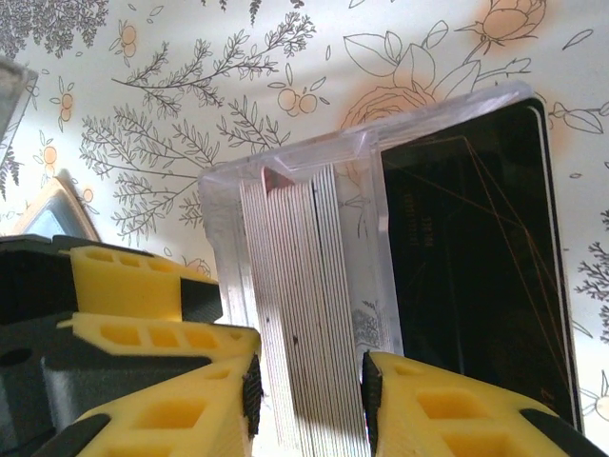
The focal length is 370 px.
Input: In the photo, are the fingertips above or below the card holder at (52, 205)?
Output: Below
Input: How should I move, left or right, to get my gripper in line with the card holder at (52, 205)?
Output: Left
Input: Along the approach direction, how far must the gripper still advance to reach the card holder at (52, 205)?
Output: 15.1 cm
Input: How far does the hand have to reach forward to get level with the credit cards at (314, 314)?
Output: 1.5 cm
